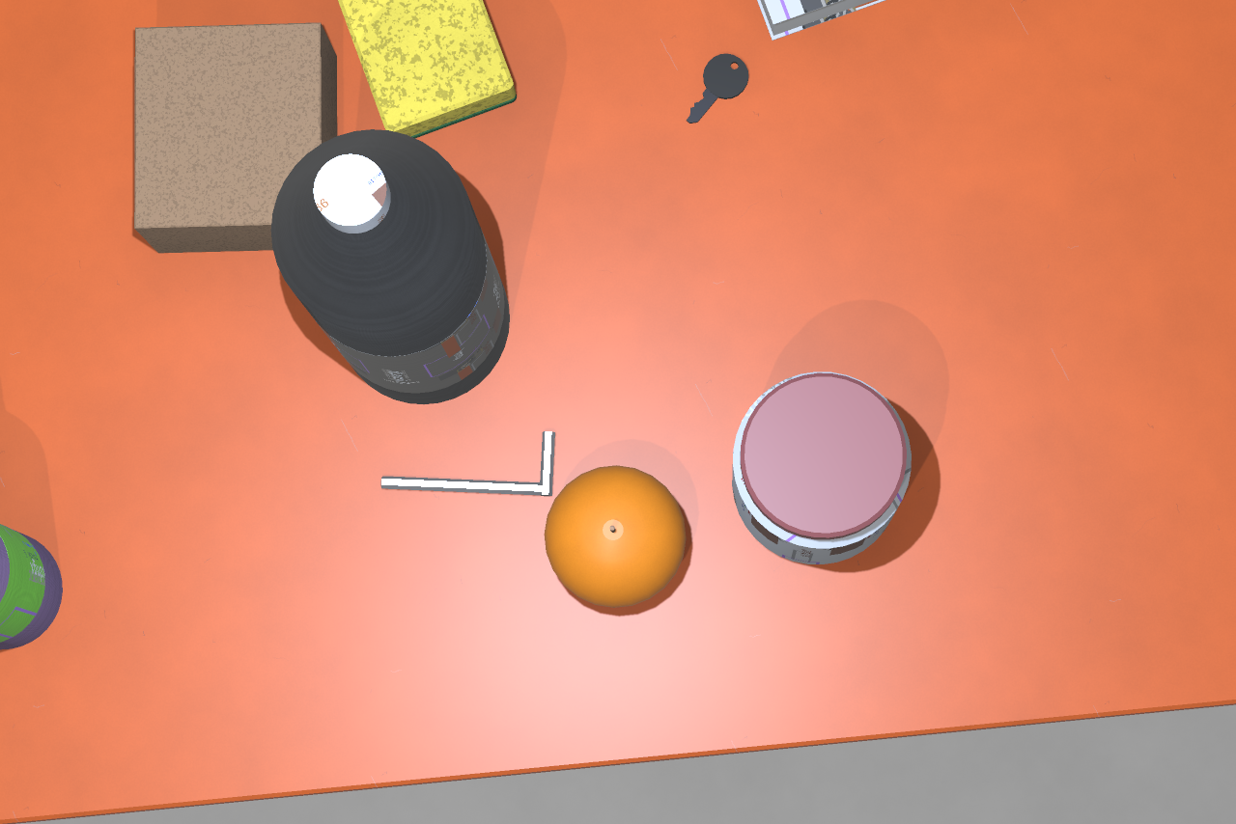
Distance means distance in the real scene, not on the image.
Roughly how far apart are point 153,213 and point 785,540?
351 millimetres

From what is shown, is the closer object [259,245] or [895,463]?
[895,463]

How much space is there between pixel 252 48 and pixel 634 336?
9.45 inches

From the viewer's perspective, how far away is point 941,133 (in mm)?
1536

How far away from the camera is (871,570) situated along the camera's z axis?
1.506 m

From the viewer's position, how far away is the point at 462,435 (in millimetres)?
1522

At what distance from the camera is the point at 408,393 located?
148.7cm

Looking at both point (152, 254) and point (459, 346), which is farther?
point (152, 254)

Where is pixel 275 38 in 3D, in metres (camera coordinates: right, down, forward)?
(-0.170, -0.186, 1.487)

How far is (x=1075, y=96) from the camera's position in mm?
1536

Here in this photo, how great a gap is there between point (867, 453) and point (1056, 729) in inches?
34.72

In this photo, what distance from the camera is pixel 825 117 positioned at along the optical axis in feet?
5.048

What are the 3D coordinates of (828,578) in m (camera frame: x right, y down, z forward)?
(0.106, 0.084, 1.506)

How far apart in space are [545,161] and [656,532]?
21.4 centimetres

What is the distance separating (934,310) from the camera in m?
1.523

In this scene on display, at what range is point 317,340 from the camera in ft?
5.024
